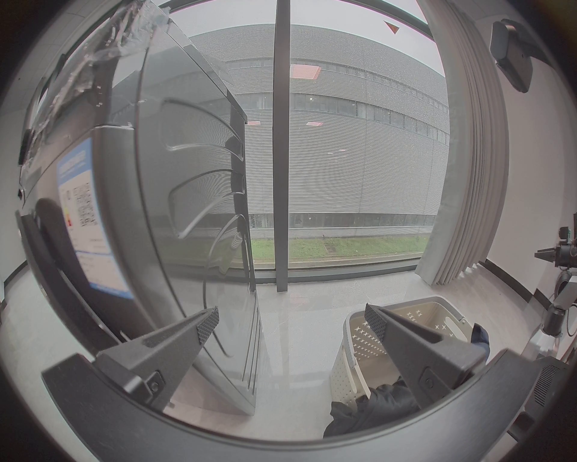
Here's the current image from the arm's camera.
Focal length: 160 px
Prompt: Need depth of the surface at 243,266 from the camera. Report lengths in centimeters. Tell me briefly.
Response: 38.1 cm, roughly.

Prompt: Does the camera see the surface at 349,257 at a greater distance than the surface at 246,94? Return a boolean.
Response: True

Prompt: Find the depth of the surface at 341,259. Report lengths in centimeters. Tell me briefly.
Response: Looks like 102.9 cm.

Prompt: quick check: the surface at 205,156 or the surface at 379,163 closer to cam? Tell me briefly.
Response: Should be the surface at 205,156.

